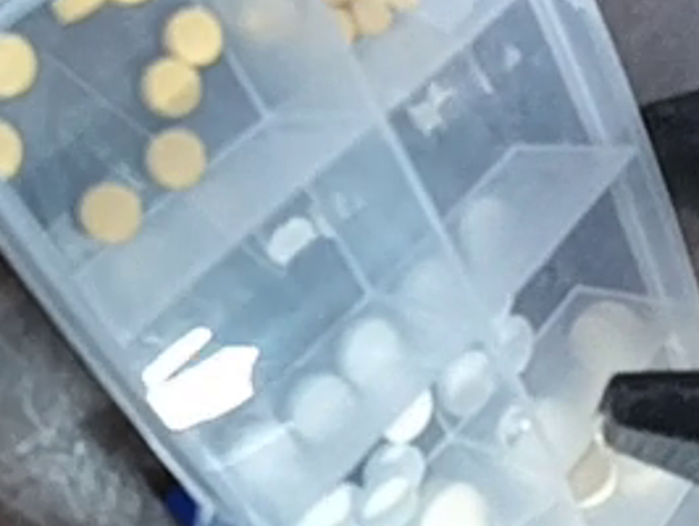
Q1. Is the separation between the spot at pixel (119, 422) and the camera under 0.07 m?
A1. No

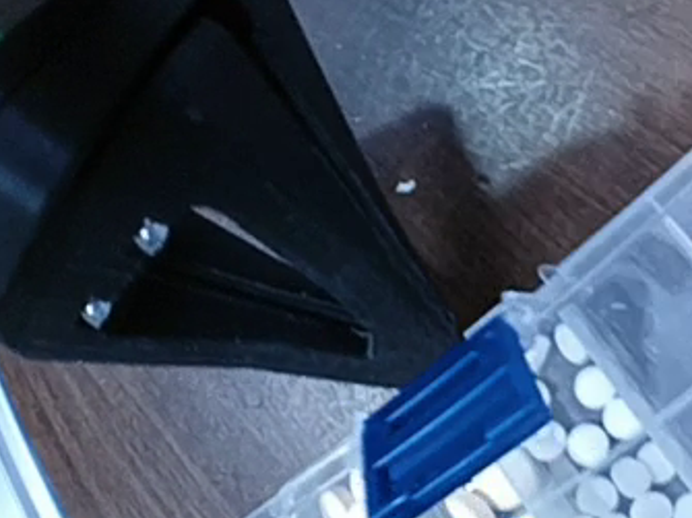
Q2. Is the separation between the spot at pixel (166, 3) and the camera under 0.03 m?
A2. No

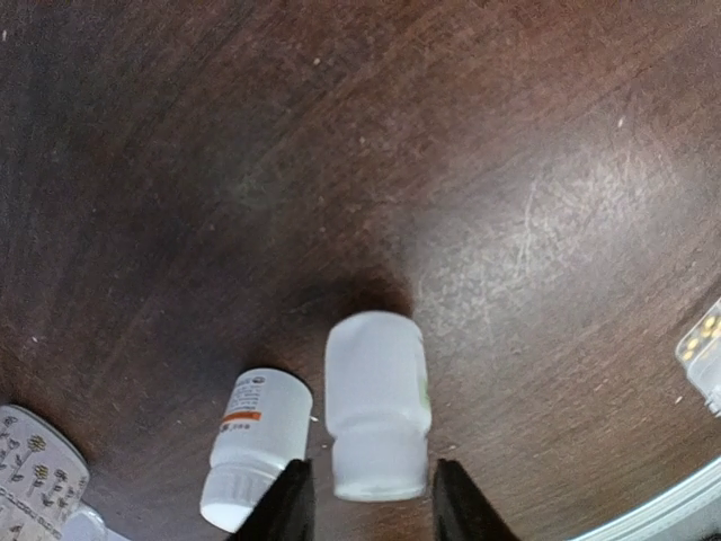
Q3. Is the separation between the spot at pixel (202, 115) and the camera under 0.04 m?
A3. No

